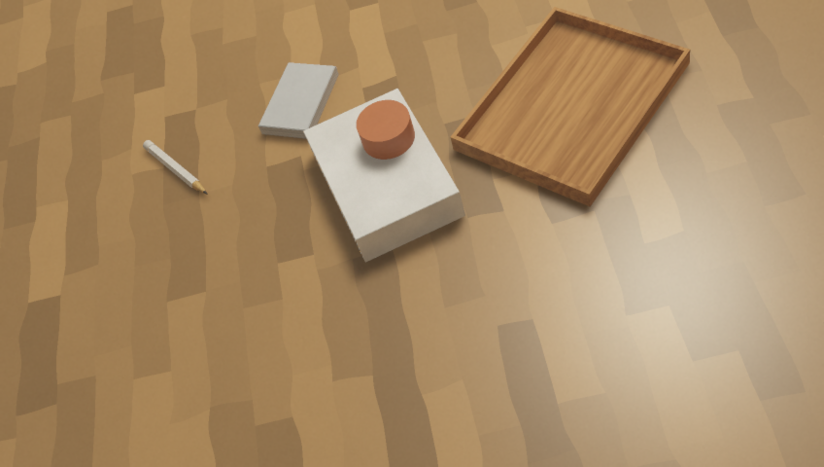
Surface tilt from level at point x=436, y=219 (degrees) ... 90
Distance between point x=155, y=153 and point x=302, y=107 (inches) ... 5.5
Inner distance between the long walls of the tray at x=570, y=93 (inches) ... 4.9
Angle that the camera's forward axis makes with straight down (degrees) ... 37
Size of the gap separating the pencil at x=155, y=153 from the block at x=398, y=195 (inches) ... 3.9
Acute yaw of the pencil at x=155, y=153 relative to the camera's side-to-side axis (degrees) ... 45
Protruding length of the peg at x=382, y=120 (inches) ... 0.9
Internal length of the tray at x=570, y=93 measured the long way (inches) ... 6.4
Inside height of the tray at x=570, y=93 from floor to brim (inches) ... 0.5
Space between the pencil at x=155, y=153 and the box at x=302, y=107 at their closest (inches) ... 2.8
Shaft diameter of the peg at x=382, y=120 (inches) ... 1.8
